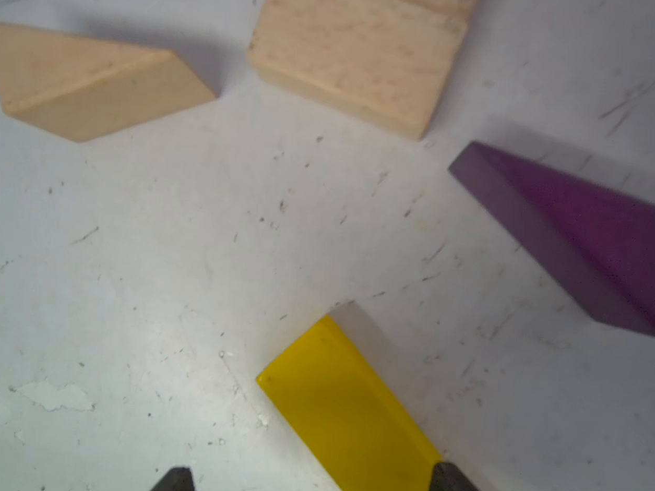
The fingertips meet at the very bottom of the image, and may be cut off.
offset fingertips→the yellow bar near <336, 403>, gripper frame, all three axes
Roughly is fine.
right by 0.01 m / up by 0.01 m / forward by 0.02 m

